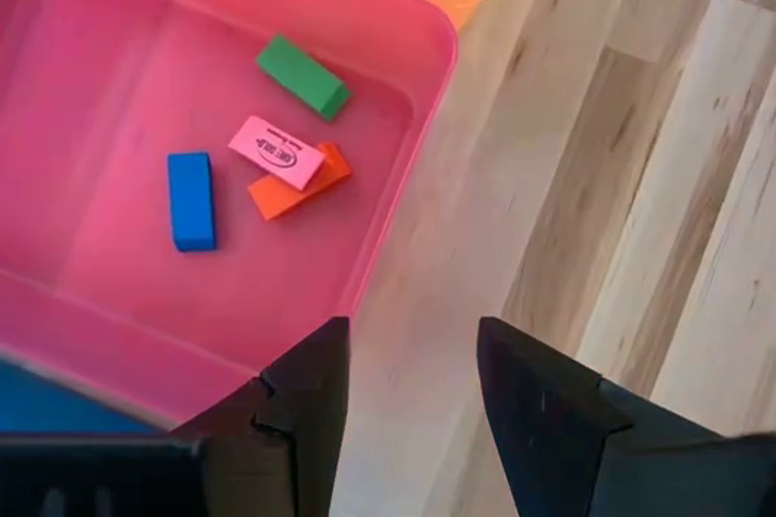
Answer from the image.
Question: Figure out whether the pink bin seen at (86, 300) lies left or right of the hand.
Answer: left

Question: Would the hand remain short of the pink bin following a 17 centimeters forward move along its axis? Yes or no?
Answer: no

